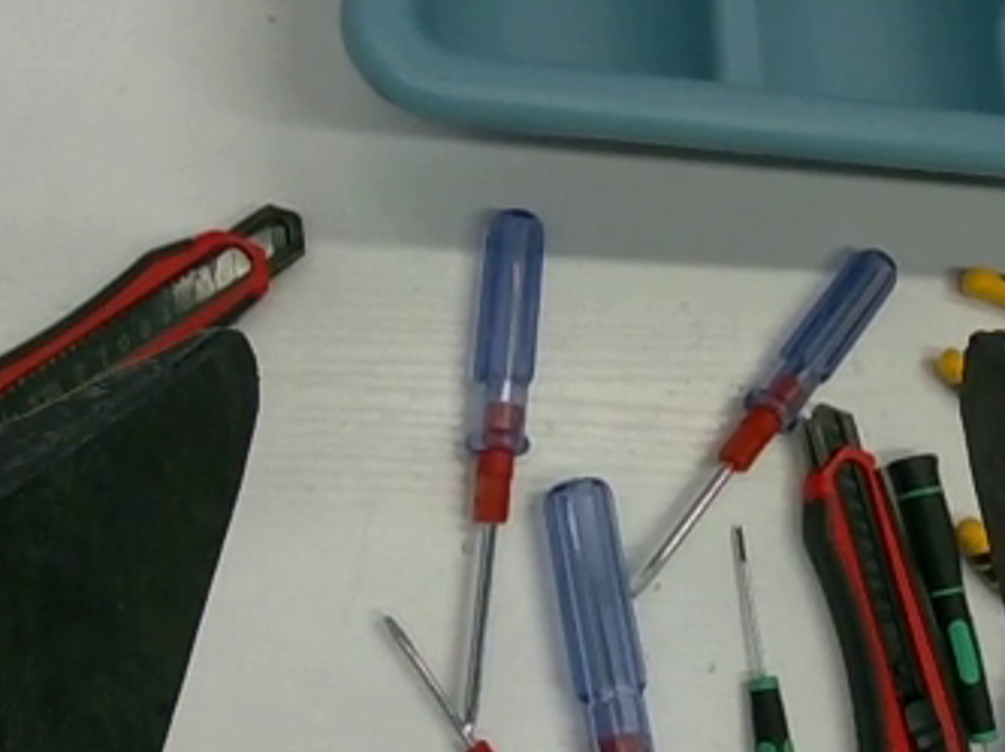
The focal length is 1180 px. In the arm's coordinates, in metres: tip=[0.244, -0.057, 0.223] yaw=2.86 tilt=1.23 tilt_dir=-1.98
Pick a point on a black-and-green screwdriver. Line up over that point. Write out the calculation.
Black-and-green screwdriver: pixel (774, 744)
Where the gripper would land: (364, 510)
Gap right in the picture: about 0.134 m
Gap up in the picture: about -0.072 m
Picture right, in the arm's axes = (cos(yaw), sin(yaw)) = (cos(2.86), sin(2.86)) = (-0.961, 0.278)
Picture up, in the arm's axes = (-sin(yaw), cos(yaw)) = (-0.278, -0.961)
Move = gap right * picture right + gap up * picture up = 0.134 * (-0.961, 0.278) + (-0.072) * (-0.278, -0.961) = (-0.109, 0.106) m
New position = tip + move = (0.244, -0.057) + (-0.109, 0.106) = (0.135, 0.049) m
Distance to move = sqrt((-0.109)^2 + 0.106^2) = 0.152 m
Lined up to begin with (within 0.02 m)? 0.152 >= 0.02, so no
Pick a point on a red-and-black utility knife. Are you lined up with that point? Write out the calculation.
Red-and-black utility knife: pixel (203, 282)
Where the gripper would land: (364, 510)
Gap right in the picture: about -0.055 m
Gap up in the picture: about 0.064 m
Picture right, in the arm's axes = (cos(yaw), sin(yaw)) = (cos(2.86), sin(2.86)) = (-0.961, 0.278)
Picture up, in the arm's axes = (-sin(yaw), cos(yaw)) = (-0.278, -0.961)
Move = gap right * picture right + gap up * picture up = -0.055 * (-0.961, 0.278) + 0.064 * (-0.278, -0.961) = (0.035, -0.077) m
New position = tip + move = (0.244, -0.057) + (0.035, -0.077) = (0.279, -0.134) m
Distance to move = sqrt(0.035^2 + (-0.077)^2) = 0.085 m
Lined up (within 0.02 m)? 0.085 >= 0.02, so no
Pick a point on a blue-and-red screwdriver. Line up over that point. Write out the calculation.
Blue-and-red screwdriver: pixel (855, 297)
Where the gripper would land: (364, 510)
Gap right in the picture: about 0.169 m
Gap up in the picture: about 0.079 m
Picture right, in the arm's axes = (cos(yaw), sin(yaw)) = (cos(2.86), sin(2.86)) = (-0.961, 0.278)
Picture up, in the arm's axes = (-sin(yaw), cos(yaw)) = (-0.278, -0.961)
Move = gap right * picture right + gap up * picture up = 0.169 * (-0.961, 0.278) + 0.079 * (-0.278, -0.961) = (-0.184, -0.029) m
New position = tip + move = (0.244, -0.057) + (-0.184, -0.029) = (0.060, -0.086) m
Distance to move = sqrt((-0.184)^2 + (-0.029)^2) = 0.186 m
Lined up to begin with (within 0.02 m)? 0.186 >= 0.02, so no
